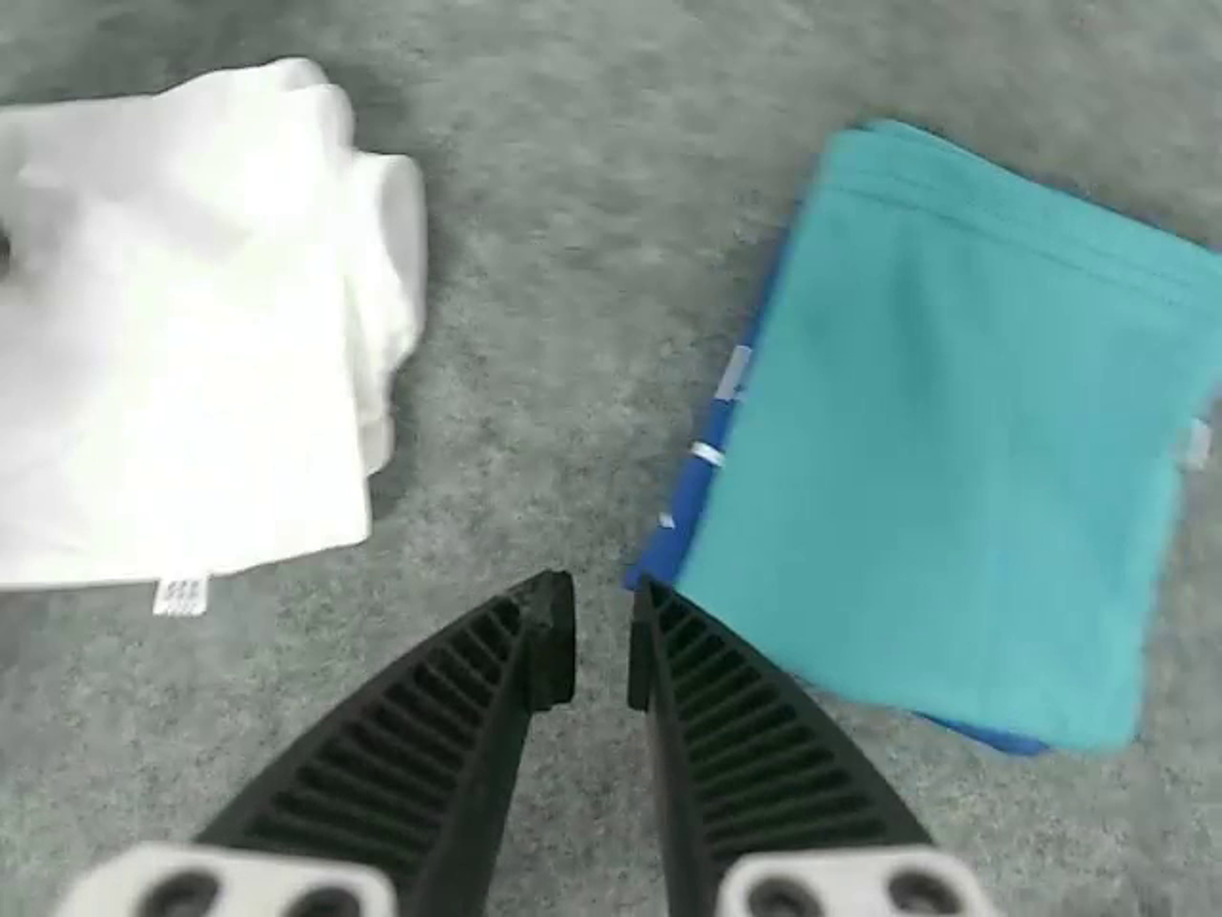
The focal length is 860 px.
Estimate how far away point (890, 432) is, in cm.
26.6
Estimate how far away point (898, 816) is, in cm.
8.3
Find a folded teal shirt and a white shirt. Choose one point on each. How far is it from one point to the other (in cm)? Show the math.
Folded teal shirt: at (976, 459), depth ≈ 26.4 cm
White shirt: at (172, 381), depth ≈ 27.3 cm
Offset across the image ≈ 25.2 cm
Depth offset = 27.3 - 26.4 = 0.9 cm
Total distance = sqrt(offset across the image^2 + depth offset^2) = sqrt(25.2^2 + 0.9^2) = 25.2 cm
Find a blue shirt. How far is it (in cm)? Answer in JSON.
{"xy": [682, 509], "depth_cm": 27.9}
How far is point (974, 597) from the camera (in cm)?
26.1
